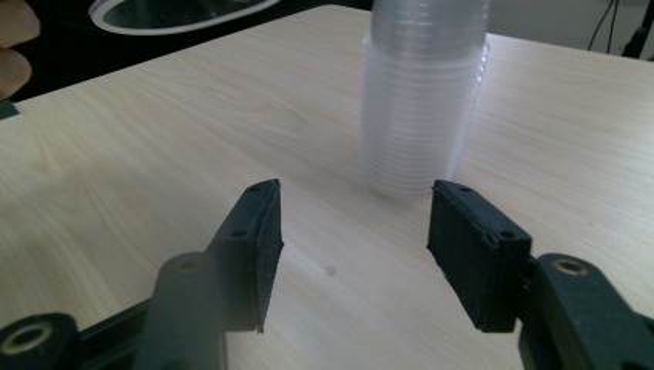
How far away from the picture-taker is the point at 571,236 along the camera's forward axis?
19.8 centimetres

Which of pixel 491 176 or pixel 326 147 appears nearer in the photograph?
pixel 491 176

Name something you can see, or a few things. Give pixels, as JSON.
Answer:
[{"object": "held cup", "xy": [178, 13]}]

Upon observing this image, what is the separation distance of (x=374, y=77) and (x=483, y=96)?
7.61 inches

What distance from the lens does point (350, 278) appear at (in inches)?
7.22

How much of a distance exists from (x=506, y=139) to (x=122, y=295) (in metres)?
0.293

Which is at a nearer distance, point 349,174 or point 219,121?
point 349,174

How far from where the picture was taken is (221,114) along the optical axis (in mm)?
327

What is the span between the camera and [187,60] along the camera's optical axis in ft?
1.448

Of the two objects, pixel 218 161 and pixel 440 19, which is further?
pixel 218 161

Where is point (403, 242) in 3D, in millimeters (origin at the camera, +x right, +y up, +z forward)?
(46, -35, 200)

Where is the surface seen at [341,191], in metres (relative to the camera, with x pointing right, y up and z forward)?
(0.011, -0.005, 0.236)

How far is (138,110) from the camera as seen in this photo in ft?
1.122

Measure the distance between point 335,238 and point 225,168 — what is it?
111 millimetres

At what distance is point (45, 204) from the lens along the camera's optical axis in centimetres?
24.0

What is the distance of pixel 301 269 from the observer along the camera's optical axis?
0.619 ft

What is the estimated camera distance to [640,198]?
8.65 inches

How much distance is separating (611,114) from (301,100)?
0.285 meters
